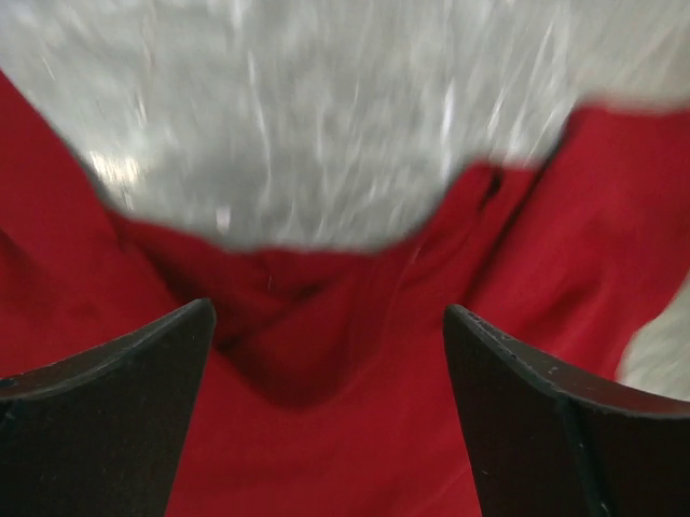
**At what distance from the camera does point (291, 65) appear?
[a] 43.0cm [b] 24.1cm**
b

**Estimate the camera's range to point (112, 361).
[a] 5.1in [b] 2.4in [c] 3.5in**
c

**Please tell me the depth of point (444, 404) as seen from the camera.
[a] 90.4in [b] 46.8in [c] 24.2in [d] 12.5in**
d

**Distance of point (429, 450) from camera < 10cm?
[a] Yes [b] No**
b

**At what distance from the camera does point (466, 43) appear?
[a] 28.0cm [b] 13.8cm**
a

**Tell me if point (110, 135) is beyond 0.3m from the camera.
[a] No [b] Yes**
a

